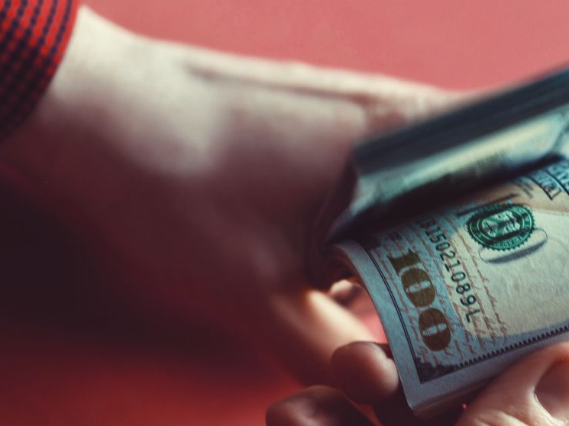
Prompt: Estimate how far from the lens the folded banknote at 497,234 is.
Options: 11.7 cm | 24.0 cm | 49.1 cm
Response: 24.0 cm

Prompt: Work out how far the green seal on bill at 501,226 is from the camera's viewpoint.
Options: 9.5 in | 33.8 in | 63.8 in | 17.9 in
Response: 9.5 in

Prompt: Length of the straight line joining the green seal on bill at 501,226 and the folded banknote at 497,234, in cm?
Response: 0.2 cm

